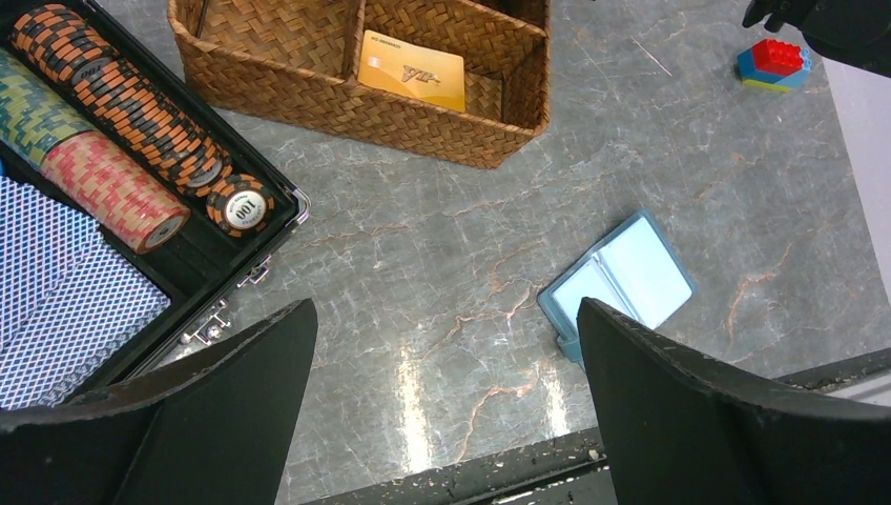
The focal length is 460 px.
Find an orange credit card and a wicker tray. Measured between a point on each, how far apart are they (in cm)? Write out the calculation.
Orange credit card: pixel (413, 71), depth ≈ 37.5 cm
Wicker tray: pixel (292, 88), depth ≈ 30.0 cm
Gap across the image ≈ 8.5 cm
Depth gap = 37.5 − 30.0 = 7.5 cm
Total distance = √(gap across the image² + depth gap²) = √(8.5² + 7.5²) = 11.3 cm
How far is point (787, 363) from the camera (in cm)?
52.9
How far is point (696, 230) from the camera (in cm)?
50.8
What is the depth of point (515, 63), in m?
0.41
